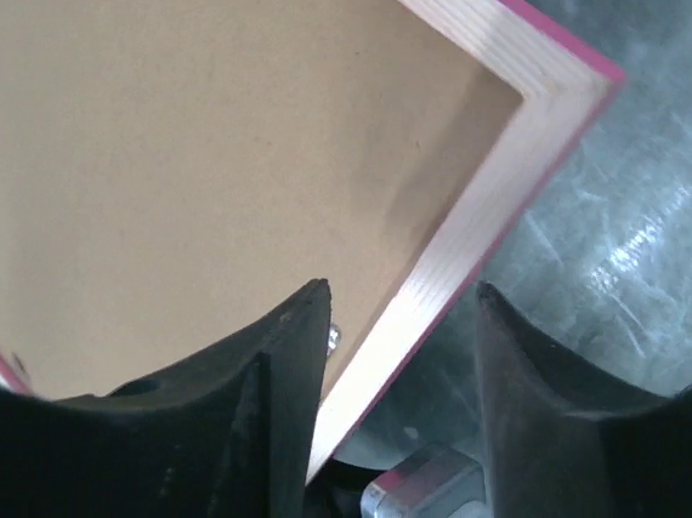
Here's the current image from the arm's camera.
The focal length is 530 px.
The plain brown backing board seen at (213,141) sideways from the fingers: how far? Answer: left 7.5 cm
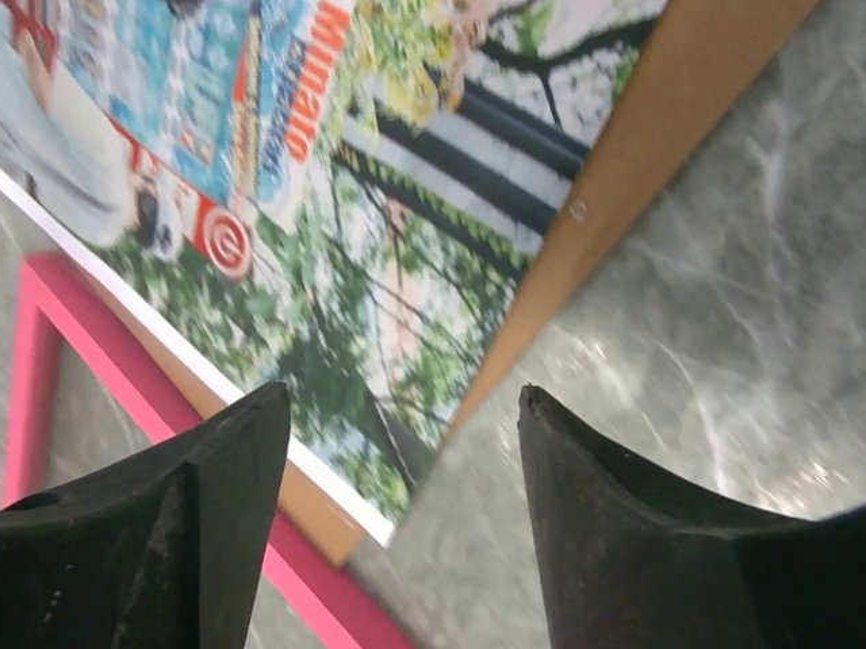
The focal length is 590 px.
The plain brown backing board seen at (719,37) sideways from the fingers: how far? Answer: right 7.1 cm
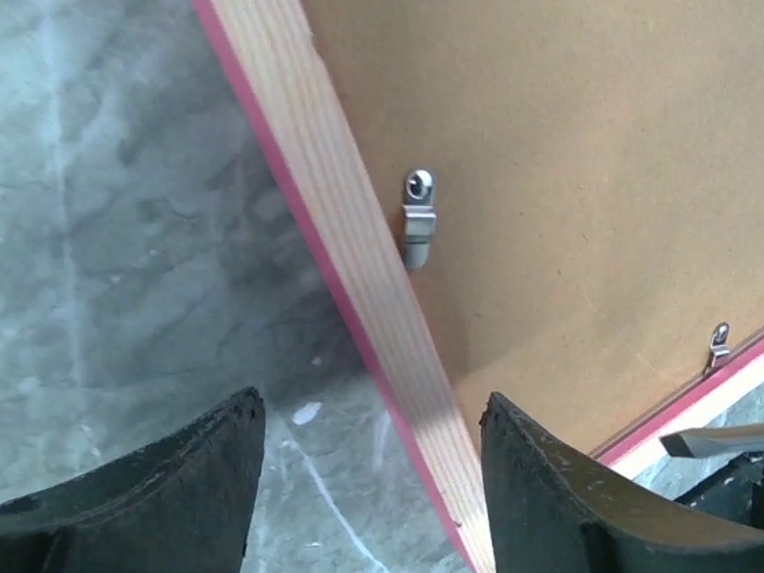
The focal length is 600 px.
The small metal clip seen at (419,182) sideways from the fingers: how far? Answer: right 1.1 cm
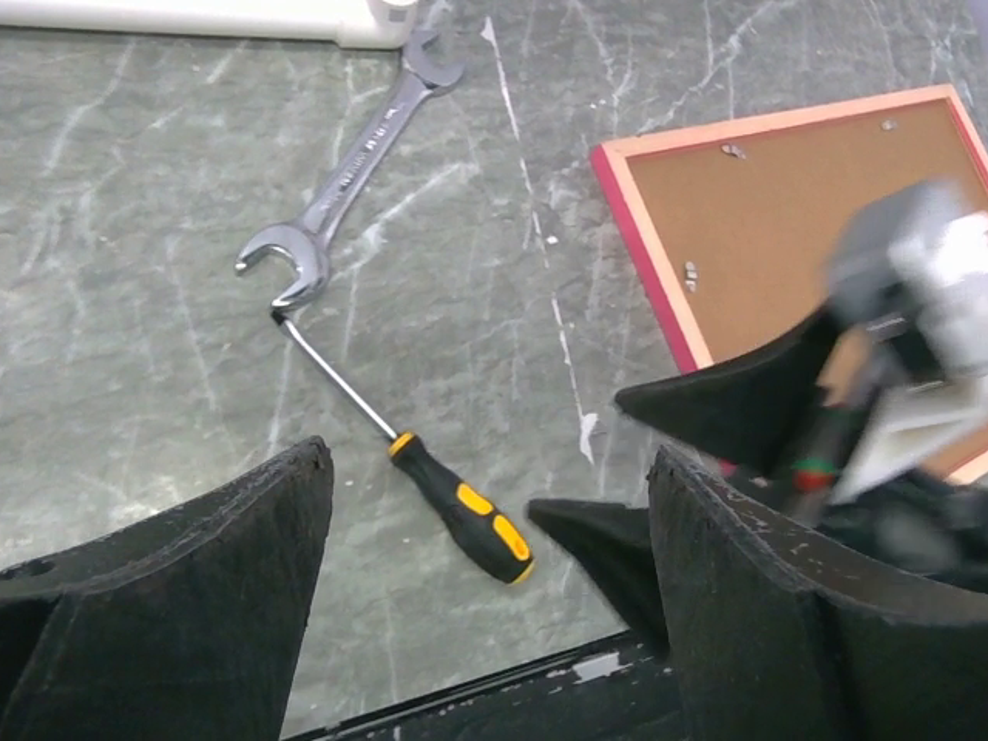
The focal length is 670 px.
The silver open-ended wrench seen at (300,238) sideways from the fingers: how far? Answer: left 12.1 cm
